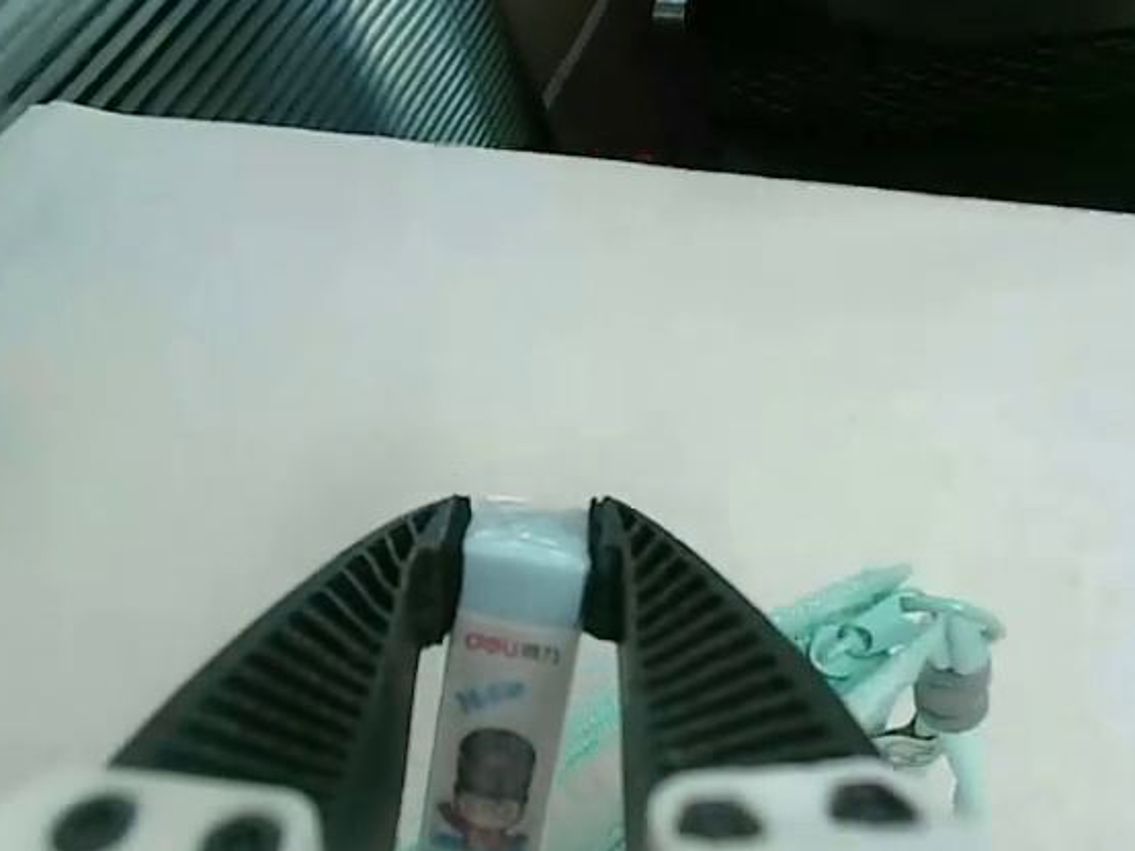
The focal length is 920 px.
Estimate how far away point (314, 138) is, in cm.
56.1
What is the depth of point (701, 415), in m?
0.413
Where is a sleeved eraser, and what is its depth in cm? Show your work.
Location: (498, 696)
Edge pixels: (444, 680), (567, 699)
Size in pixels = √((567 − 444)² + (699 − 680)²) = 124 px
Actual size ≈ 1.8 cm
Depth = focal length × actual size / size in pixels = 920 × 1.8 / 124 = 13.4 cm
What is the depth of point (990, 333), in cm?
40.6
